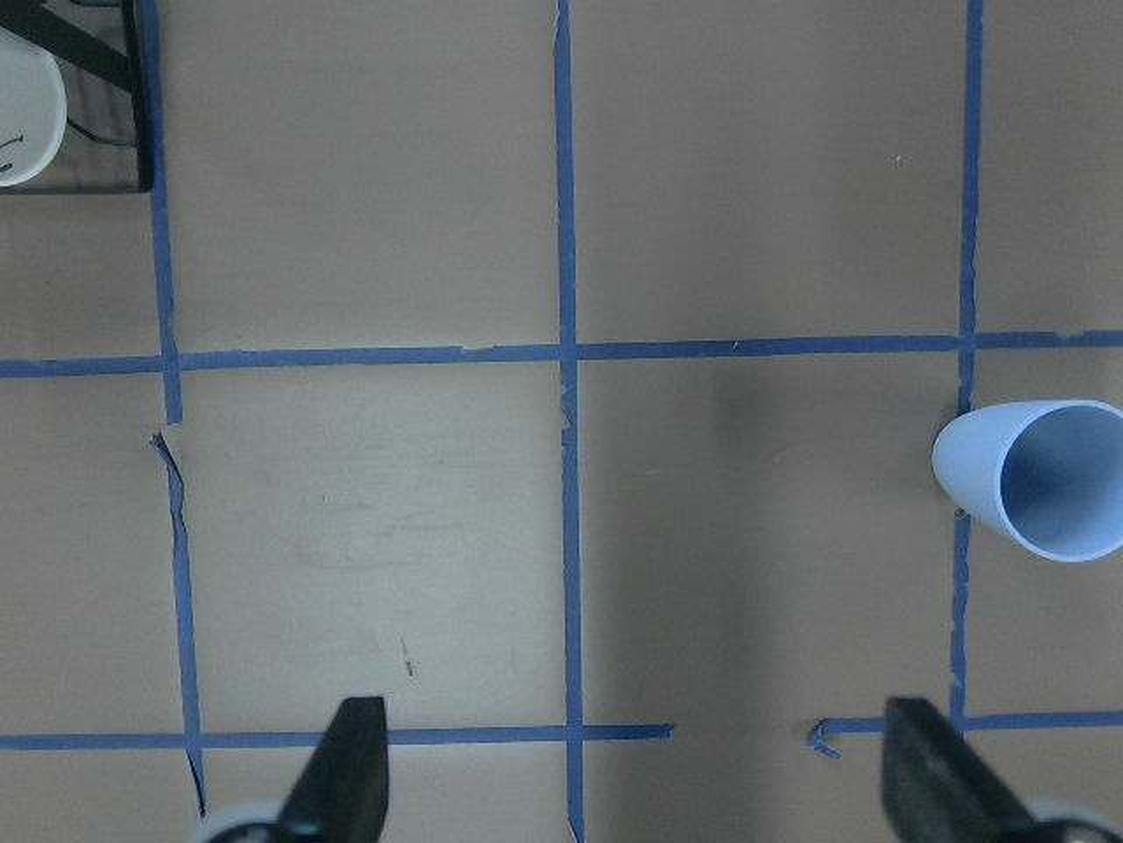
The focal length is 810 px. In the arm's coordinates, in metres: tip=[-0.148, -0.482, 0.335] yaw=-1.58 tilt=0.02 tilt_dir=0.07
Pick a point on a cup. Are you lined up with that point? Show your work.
Cup: at (1030, 466)
Going straight down, the gripper lands at: (588, 473)
Error right in the picture ≈ 0.266 m
Error up in the picture ≈ 0.002 m
Picture right, in the arm's axes = (cos(yaw), sin(yaw)) = (cos(-1.58), sin(-1.58)) = (-0.009, -1.000)
Picture up, in the arm's axes = (-sin(yaw), cos(yaw)) = (1.000, -0.009)
Move = error right × picture right + error up × picture up = 0.266 × (-0.009, -1.000) + 0.002 × (1.000, -0.009) = (0.000, -0.266) m
New position = tip + move = (-0.148, -0.482) + (0.000, -0.266) = (-0.148, -0.748) m
Length of the move = √(0.000² + (-0.266)²) = 0.266 m
Lined up (within 0.02 m)? 0.266 ≥ 0.02, so no
